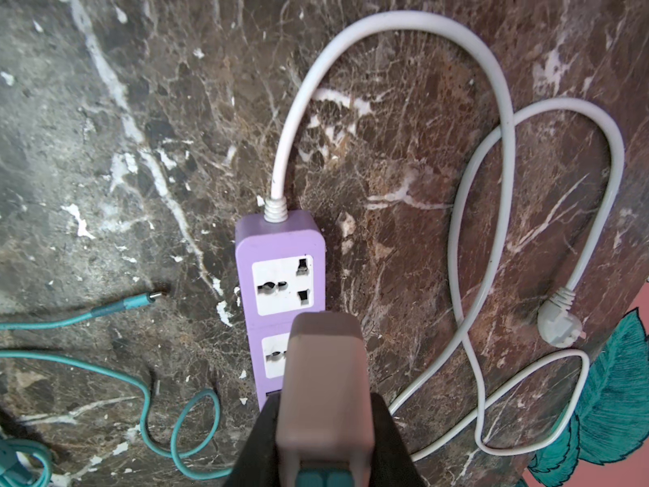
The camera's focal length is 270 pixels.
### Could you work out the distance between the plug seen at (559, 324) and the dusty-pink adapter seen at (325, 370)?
About 298 mm.

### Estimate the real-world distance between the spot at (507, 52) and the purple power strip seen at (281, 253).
About 176 mm.

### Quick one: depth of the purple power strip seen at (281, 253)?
About 146 mm.

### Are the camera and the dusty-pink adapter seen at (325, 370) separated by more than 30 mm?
Yes.

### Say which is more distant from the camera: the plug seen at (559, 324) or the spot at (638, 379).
The spot at (638, 379).

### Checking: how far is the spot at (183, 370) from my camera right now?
About 196 mm.

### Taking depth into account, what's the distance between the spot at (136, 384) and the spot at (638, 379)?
About 570 mm.

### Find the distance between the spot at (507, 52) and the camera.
About 168 mm.

